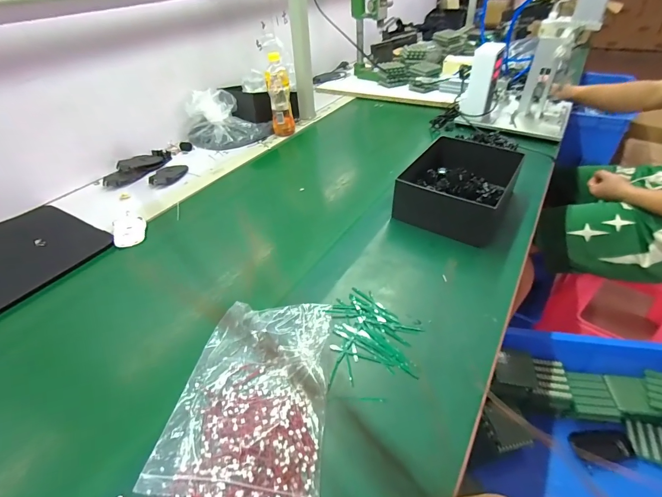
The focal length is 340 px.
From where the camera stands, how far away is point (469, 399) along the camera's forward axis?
1.348 feet

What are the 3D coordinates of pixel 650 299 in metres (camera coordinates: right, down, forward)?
(1.298, 0.208, 1.392)

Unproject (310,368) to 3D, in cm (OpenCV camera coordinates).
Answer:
(-2.6, 15.3, 43.7)

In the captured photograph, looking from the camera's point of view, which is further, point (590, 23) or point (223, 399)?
point (590, 23)

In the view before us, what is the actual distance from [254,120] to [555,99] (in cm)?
88.8

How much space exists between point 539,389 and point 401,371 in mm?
463

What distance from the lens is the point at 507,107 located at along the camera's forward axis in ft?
3.62

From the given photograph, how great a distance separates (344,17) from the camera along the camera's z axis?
1.46 meters

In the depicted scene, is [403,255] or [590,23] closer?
[403,255]

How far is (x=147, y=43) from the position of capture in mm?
1115

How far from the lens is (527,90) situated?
3.235 feet

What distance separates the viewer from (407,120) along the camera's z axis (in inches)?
47.65

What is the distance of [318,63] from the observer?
65.38 inches

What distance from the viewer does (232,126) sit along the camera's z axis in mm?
1033

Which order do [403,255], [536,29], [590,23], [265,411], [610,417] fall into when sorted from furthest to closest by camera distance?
[536,29] > [590,23] > [610,417] > [403,255] > [265,411]

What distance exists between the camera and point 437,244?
0.63m

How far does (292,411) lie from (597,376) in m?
0.73

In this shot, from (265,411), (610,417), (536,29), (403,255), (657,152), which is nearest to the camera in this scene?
(265,411)

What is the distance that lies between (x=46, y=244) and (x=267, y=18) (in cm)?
106.1

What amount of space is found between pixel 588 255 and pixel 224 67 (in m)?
1.31

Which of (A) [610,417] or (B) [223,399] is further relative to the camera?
(A) [610,417]

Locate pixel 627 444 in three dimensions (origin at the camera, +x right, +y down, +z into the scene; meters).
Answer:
(0.602, 0.398, 0.695)

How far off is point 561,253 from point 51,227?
4.232 ft
